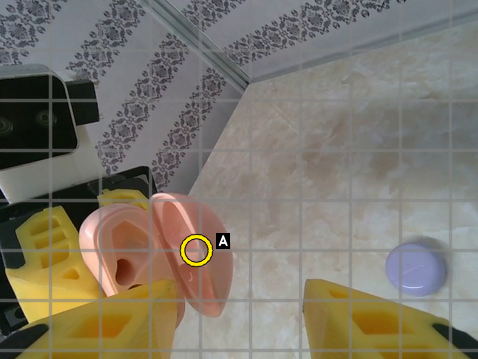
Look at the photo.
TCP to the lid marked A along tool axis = 0.5 inches
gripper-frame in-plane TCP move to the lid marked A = Left by 0.6 inches and up by 0.3 inches
